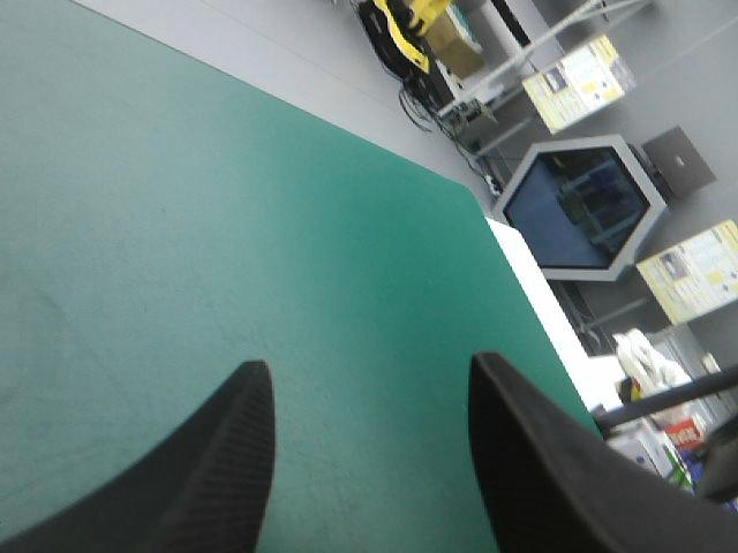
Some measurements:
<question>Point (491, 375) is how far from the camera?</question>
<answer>About 10.3 centimetres.</answer>
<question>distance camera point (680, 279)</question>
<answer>Approximately 430.8 centimetres.</answer>
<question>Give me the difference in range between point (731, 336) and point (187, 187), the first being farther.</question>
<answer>Roughly 377.3 centimetres farther from the camera.</answer>
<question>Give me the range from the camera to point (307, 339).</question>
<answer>Looks like 42.5 centimetres.</answer>
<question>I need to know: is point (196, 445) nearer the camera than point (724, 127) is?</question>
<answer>yep</answer>
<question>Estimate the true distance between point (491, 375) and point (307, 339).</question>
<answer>approx 33.2 centimetres</answer>
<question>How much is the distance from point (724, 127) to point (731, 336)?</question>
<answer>151.5 centimetres or so.</answer>
